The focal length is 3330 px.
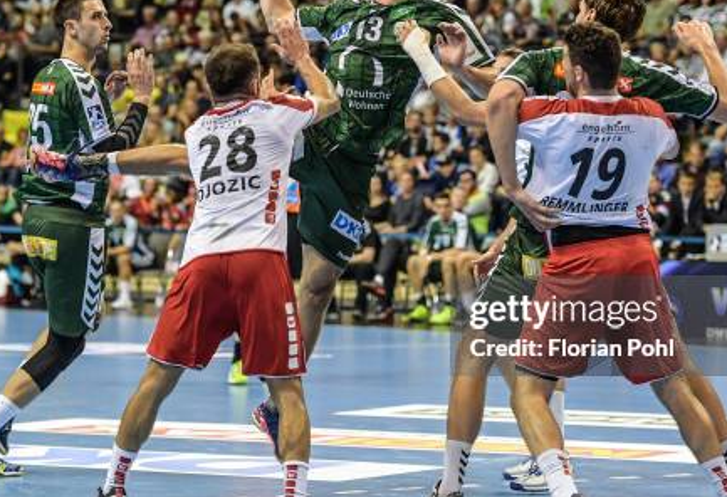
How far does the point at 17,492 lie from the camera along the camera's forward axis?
15.6 meters

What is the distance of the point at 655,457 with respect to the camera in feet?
60.2

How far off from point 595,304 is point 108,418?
8651 millimetres

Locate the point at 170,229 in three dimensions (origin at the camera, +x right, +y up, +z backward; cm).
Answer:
(-259, 26, -4467)

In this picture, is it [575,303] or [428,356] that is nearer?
[575,303]

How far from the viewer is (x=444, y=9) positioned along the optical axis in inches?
683

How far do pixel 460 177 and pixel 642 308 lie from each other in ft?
89.1

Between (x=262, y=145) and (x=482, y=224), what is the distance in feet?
86.1

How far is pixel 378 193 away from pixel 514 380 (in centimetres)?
2889

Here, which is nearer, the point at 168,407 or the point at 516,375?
the point at 516,375

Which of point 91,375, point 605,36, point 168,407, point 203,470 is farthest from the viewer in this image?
point 91,375

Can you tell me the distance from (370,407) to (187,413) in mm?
1594

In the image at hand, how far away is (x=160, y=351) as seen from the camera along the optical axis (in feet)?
45.0

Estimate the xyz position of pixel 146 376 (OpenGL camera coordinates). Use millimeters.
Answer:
(-900, -534, -13834)

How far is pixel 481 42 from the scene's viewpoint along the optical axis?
640 inches

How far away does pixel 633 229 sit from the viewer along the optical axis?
535 inches

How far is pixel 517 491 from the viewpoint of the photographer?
53.3 feet

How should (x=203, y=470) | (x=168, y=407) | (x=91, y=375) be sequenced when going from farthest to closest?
(x=91, y=375), (x=168, y=407), (x=203, y=470)

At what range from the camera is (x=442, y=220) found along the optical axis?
3988cm

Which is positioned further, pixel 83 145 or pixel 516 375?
pixel 83 145

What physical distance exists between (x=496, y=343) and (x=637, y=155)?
66.3 inches

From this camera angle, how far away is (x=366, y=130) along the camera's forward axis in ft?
58.2

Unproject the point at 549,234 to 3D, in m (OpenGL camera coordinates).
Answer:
(0.76, 0.06, -13.59)
